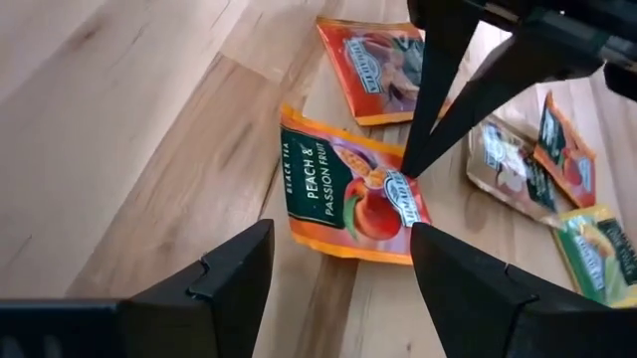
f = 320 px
In the gripper's frame, the yellow-green packet near (593, 244)'s up/down displacement from the approach line is 5 centimetres down.
In the gripper's forward direction, the gap from the tips to the orange-red tea packet near (354, 203) measures 3 centimetres.
To line up with the yellow-green packet near (593, 244), the gripper must shift right.
The forward distance from the fingertips along the approach axis to the yellow-green packet near (593, 244) is 8 centimetres.
